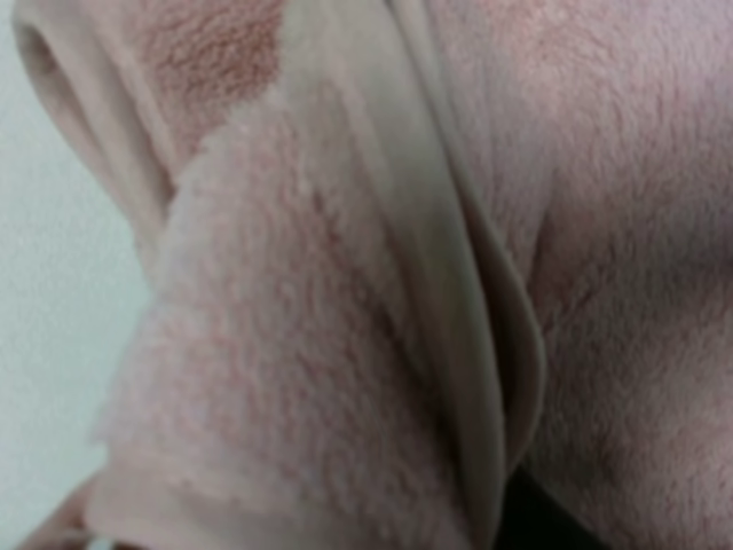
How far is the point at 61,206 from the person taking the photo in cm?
13.1

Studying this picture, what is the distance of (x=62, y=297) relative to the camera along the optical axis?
0.132 m
